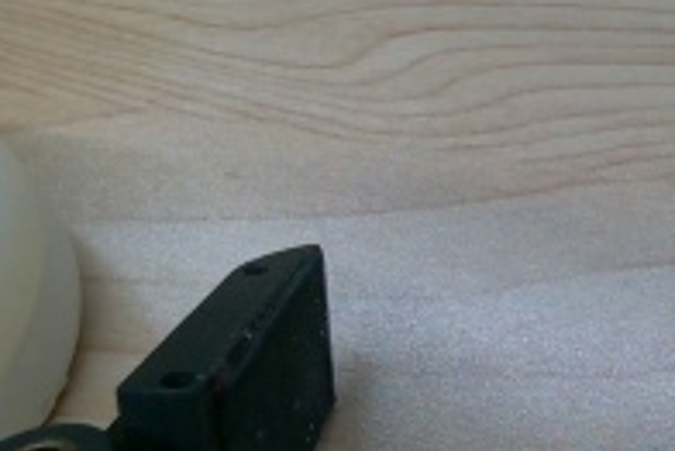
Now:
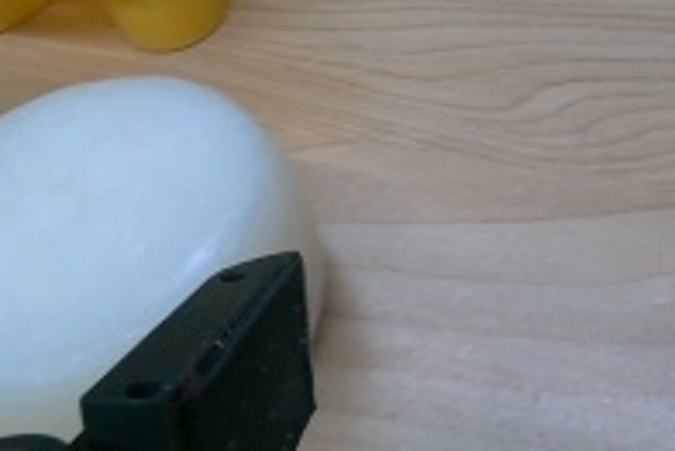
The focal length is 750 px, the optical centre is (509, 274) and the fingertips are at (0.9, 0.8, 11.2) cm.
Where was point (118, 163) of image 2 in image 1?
out of view
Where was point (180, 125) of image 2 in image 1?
out of view
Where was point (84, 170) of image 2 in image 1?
out of view
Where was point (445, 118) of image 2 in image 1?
[262, 79]
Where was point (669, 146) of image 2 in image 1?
[543, 113]
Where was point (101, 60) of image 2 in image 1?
out of view
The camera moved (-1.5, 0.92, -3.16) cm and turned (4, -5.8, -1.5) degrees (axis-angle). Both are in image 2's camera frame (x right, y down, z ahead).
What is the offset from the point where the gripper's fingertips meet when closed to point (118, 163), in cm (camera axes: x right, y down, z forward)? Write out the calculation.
Match in image 1: out of view, so can't triangulate
Estimated depth ≈ 11.8 cm
Right of the camera = (x - centre x) × depth / focal length = (118 - 509) × 11.8 / 750 = -6.2 cm
Down from the camera = (y - centre y) × depth / focal length = (163 - 274) × 11.8 / 750 = -1.7 cm
Offset = (right, down, depth) - fingertips = (-6.2, -1.7, 11.8) - (0.9, 0.8, 11.2) = (-7.1, -2.5, 0.6) cm
Between the fingers? no
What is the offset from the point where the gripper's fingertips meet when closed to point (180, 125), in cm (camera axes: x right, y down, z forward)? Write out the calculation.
Match in image 1: out of view, so can't triangulate
Estimated depth ≈ 12.3 cm
Right of the camera = (x - centre x) × depth / focal length = (180 - 509) × 12.3 / 750 = -5.4 cm
Down from the camera = (y - centre y) × depth / focal length = (125 - 274) × 12.3 / 750 = -2.4 cm
Offset = (right, down, depth) - fingertips = (-5.4, -2.4, 12.3) - (0.9, 0.8, 11.2) = (-6.3, -3.2, 1.1) cm
Between the fingers? no
